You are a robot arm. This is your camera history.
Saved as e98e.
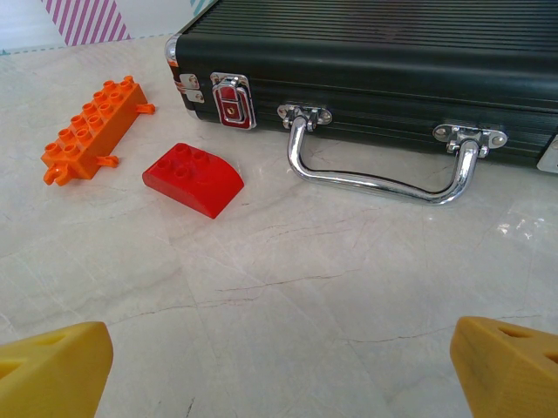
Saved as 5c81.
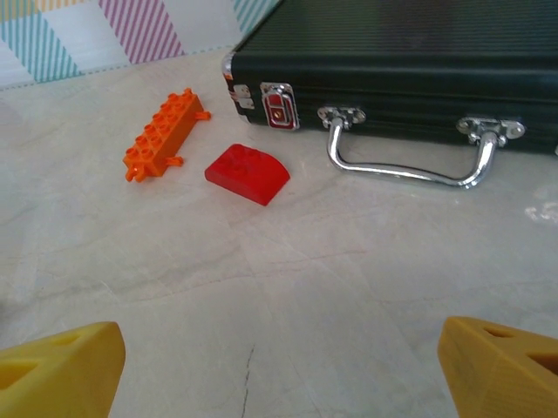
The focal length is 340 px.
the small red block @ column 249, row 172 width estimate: 0.04 meters
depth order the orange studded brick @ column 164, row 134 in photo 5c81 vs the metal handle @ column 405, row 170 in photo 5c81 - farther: the orange studded brick
